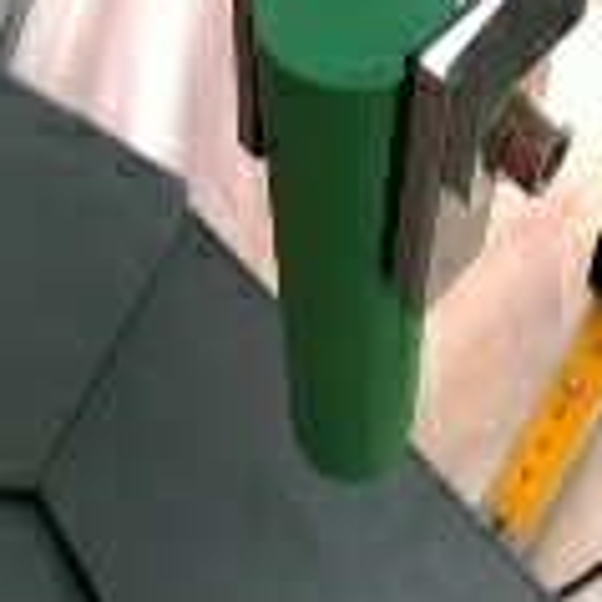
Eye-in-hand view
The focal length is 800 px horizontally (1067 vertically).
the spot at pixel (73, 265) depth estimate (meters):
0.546
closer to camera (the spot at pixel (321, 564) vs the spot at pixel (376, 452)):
spot at pixel (376, 452)
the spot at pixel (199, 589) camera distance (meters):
0.461
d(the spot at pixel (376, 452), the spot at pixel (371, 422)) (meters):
0.010
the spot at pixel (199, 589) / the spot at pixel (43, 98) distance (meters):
0.271
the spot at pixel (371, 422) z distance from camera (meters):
0.167
